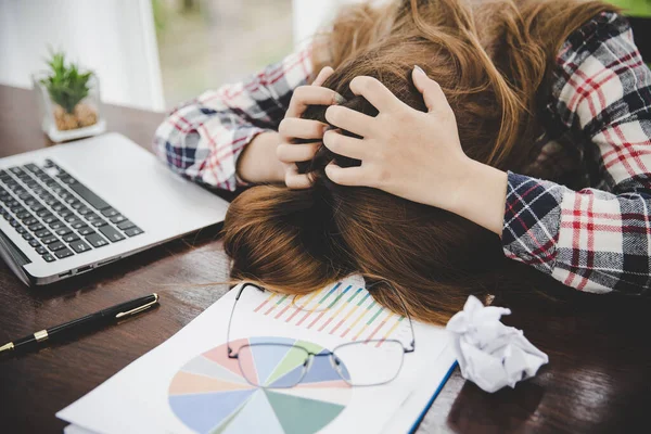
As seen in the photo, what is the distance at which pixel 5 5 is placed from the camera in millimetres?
1666

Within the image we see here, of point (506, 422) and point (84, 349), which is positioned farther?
point (84, 349)

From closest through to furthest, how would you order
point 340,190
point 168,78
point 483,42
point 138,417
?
point 138,417, point 340,190, point 483,42, point 168,78

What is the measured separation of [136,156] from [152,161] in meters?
0.04

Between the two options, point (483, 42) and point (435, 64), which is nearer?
point (435, 64)

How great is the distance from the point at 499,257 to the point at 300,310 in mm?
275

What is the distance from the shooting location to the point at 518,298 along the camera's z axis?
1.99ft

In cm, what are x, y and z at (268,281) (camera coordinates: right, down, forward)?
(-7, 8, 62)

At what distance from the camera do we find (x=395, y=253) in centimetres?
61

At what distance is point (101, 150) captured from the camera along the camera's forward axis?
39.2 inches

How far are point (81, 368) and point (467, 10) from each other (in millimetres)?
705

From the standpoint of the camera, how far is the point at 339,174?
1.98 ft

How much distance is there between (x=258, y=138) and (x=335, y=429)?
1.78 feet

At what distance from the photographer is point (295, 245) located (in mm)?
651

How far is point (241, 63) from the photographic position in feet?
10.8

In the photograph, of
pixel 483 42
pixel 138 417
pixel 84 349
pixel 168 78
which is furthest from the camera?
pixel 168 78

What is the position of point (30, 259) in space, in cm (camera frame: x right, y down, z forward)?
(-36, 5, 64)

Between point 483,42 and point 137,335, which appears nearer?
point 137,335

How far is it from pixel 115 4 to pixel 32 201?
4.32 ft

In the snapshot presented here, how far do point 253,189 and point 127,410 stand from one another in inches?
14.4

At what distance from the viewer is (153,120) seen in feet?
3.84

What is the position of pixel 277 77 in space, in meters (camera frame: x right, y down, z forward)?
(-0.09, -0.26, 0.99)

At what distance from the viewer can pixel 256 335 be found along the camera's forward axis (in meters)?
0.53
